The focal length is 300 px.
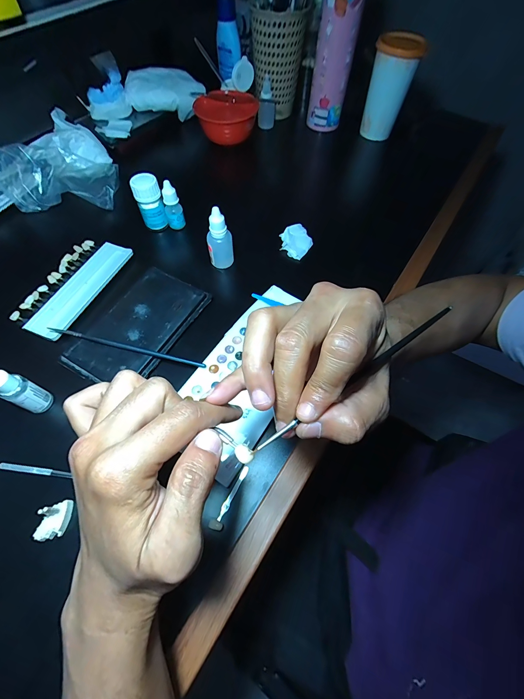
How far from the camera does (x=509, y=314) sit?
30.4cm

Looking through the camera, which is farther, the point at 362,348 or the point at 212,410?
the point at 212,410

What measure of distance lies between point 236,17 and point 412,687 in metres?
0.89

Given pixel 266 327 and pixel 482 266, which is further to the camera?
pixel 482 266

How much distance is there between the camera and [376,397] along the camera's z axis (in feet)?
0.58

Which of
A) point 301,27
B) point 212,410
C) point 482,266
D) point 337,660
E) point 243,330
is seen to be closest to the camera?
point 212,410

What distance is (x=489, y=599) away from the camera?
0.740 ft

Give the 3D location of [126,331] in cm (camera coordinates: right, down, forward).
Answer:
(-14.9, -2.0, 32.4)

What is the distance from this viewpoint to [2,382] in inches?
9.69

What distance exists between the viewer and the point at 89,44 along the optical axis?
481mm

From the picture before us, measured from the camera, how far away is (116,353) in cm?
31.1

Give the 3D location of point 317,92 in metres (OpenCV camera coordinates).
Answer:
(0.094, -0.435, 0.502)

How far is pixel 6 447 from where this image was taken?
1.330 feet

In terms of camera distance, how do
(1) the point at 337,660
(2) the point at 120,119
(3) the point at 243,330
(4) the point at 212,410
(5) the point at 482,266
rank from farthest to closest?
(5) the point at 482,266 → (2) the point at 120,119 → (1) the point at 337,660 → (3) the point at 243,330 → (4) the point at 212,410

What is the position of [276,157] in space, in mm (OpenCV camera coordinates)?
(29, -386, 593)

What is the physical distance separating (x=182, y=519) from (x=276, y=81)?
0.66 m

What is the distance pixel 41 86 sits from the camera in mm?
484

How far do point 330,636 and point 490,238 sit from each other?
1305 mm

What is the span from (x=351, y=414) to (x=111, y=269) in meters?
0.36

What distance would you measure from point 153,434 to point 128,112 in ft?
2.01

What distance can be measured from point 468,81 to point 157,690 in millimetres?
819

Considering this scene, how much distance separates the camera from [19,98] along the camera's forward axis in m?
0.47
